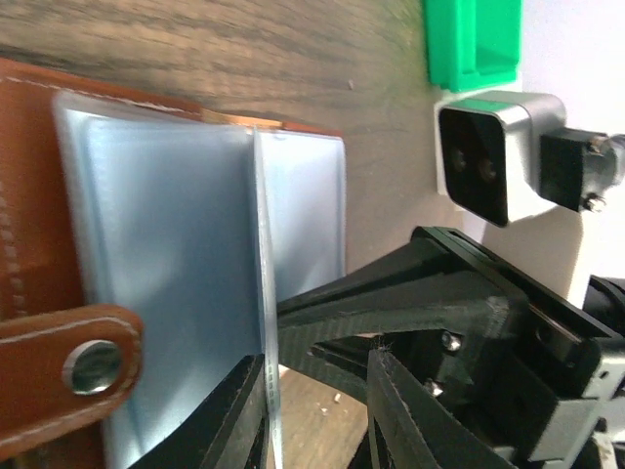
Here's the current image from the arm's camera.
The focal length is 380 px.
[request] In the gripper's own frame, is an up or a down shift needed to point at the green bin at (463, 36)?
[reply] up
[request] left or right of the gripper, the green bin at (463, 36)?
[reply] right
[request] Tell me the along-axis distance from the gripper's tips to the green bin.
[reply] ~318 mm
